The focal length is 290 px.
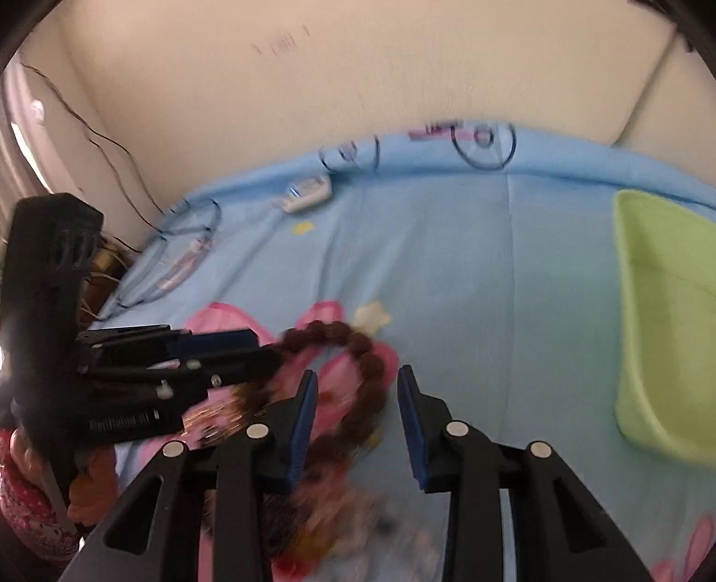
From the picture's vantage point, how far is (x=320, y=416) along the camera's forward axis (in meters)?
0.14

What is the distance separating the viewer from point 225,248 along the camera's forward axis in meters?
0.33

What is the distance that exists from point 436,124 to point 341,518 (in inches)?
13.81

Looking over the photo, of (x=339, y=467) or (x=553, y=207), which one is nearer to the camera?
(x=339, y=467)

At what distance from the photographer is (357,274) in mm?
214

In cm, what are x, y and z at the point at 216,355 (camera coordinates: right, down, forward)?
(-6.6, 2.9, 11.8)

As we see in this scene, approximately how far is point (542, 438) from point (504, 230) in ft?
0.50

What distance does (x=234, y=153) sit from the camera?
1.318 ft

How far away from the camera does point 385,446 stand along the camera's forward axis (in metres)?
0.12

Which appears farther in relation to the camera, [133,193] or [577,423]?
[133,193]

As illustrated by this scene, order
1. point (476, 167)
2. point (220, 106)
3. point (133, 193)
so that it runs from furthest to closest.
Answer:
1. point (133, 193)
2. point (220, 106)
3. point (476, 167)

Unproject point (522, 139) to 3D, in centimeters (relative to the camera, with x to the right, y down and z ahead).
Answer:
(16.8, -15.7, 22.5)

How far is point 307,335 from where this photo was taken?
0.571ft

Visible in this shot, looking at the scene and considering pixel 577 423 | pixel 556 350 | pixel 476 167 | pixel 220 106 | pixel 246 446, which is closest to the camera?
pixel 246 446

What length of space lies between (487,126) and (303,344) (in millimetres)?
278

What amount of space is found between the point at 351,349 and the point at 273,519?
0.345 ft

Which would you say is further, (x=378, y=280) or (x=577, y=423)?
(x=378, y=280)

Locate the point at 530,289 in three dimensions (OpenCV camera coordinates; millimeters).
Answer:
(108, -2, 154)

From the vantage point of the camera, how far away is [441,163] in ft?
0.89

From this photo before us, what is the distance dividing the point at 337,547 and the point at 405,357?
0.358 feet

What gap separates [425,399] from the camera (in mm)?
91

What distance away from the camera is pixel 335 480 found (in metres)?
0.12
